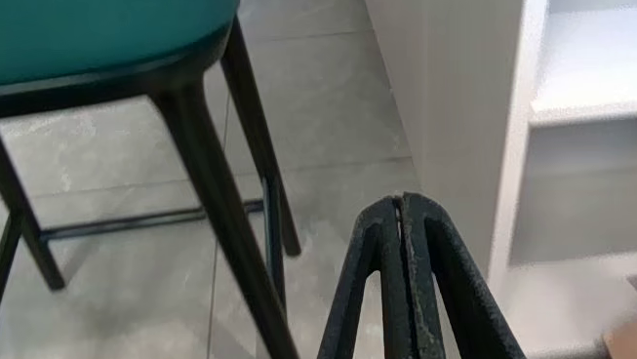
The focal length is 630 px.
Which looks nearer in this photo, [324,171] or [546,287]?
[546,287]

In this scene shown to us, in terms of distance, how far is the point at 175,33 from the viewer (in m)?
0.449

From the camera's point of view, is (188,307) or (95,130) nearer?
(188,307)

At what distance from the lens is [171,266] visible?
1.072m

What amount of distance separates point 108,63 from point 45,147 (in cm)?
105.5

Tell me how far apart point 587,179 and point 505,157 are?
0.501 m

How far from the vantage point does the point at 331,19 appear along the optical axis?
1.785 metres

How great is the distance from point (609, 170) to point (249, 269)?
25.46 inches

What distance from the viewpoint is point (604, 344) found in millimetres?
718

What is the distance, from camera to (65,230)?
3.171 feet

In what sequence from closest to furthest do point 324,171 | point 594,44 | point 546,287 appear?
point 594,44, point 546,287, point 324,171

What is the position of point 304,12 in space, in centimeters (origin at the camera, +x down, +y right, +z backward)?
(-46.8, -3.7, -183.5)

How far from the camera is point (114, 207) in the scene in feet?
3.987

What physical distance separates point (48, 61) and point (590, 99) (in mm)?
413

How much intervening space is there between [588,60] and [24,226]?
788 millimetres

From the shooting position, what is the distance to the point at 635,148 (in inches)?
38.12

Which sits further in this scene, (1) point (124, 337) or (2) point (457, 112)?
(1) point (124, 337)

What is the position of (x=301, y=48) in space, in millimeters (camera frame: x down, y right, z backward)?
(-334, -41, -1666)

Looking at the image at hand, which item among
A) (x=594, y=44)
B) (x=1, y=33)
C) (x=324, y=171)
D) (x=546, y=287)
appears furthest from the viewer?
(x=324, y=171)

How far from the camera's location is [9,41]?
0.413 meters

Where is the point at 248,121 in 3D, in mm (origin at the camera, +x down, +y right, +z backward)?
(-76, -94, -863)

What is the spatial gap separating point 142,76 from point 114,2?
0.200 ft

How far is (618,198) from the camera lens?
922mm
